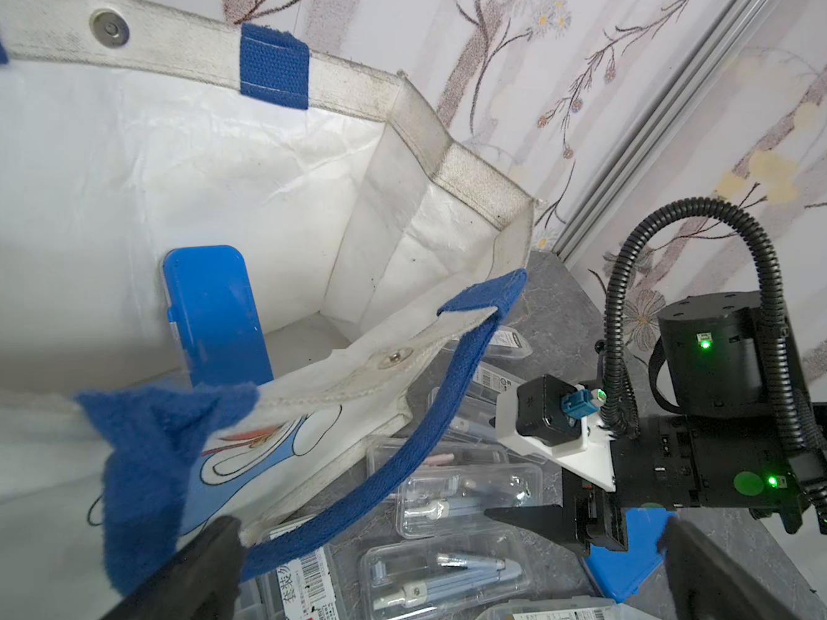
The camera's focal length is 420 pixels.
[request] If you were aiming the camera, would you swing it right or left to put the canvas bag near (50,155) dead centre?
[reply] left
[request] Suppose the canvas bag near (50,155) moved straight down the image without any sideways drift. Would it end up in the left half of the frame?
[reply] yes
